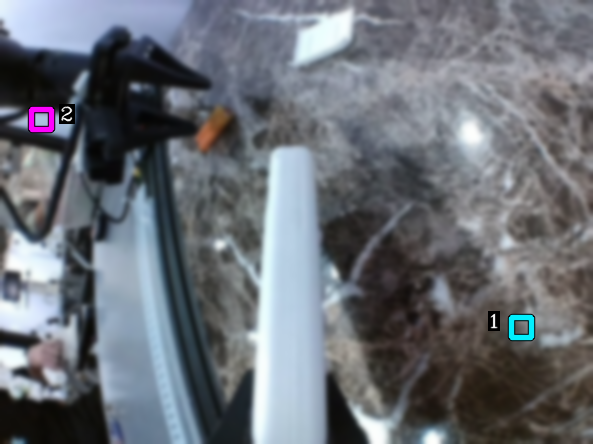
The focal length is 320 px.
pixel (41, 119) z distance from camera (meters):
0.572
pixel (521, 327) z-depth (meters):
0.081
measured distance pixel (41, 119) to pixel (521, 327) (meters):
0.872
